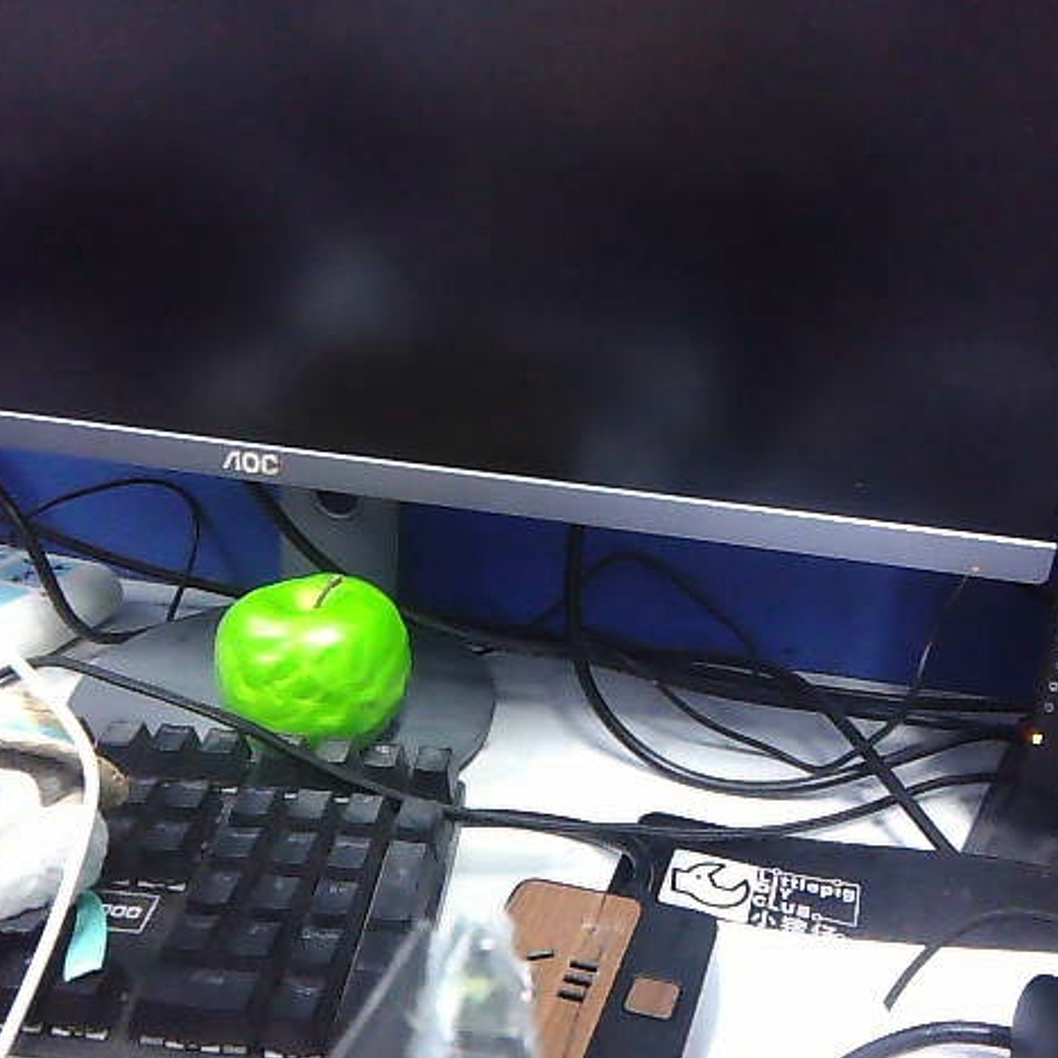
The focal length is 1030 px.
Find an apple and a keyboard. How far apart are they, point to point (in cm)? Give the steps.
Apple: at (313, 656), depth ~ 41.0 cm
Keyboard: at (256, 876), depth ~ 33.7 cm
Gap in the image plane ~ 6.3 cm
Depth gap = 41.0 - 33.7 = 7.3 cm
Distance = sqrt(gap in the image plane**2 + depth gap**2) = sqrt(6.3**2 + 7.3**2) = 9.6 cm
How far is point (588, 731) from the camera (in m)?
0.508
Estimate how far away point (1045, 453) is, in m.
0.368
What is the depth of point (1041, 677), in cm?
41.1
